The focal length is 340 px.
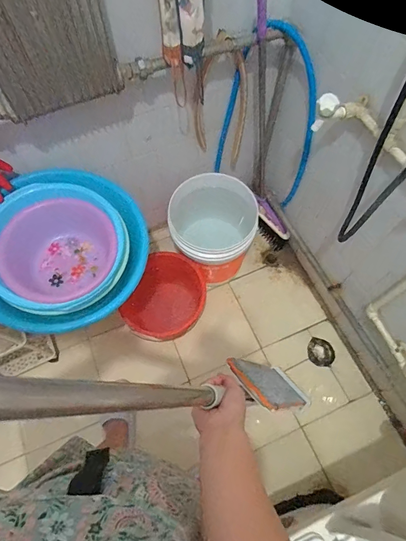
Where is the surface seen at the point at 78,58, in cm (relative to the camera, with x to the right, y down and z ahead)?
(-25.4, -43.4, 69.6)

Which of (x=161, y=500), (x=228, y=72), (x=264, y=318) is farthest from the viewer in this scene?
(x=264, y=318)

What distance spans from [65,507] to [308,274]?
4.116 feet

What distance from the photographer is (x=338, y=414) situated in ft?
4.089

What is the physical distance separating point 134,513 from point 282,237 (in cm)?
121.6

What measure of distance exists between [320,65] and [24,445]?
148.3cm

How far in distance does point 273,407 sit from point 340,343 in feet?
2.677

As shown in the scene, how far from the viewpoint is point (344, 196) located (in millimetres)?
979

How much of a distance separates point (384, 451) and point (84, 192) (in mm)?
1293

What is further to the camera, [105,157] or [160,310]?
[160,310]

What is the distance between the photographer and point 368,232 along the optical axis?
3.155 ft

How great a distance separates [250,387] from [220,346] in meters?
0.749

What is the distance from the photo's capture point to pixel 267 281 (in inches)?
57.61

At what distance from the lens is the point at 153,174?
118.7 cm

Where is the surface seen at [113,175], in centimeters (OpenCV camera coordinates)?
(-28.9, -30.8, 109.6)

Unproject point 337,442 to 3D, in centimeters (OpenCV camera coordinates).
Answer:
(48.5, 61.9, 122.3)

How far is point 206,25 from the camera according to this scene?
0.831 metres

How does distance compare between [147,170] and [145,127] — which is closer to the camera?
[145,127]

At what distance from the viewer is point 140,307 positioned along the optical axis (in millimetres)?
1318

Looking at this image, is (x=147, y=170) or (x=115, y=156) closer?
(x=115, y=156)

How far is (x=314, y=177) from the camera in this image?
3.614 ft

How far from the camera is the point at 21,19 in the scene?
0.598 metres

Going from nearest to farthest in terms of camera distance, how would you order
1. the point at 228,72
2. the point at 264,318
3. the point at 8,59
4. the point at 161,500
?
1. the point at 161,500
2. the point at 8,59
3. the point at 228,72
4. the point at 264,318
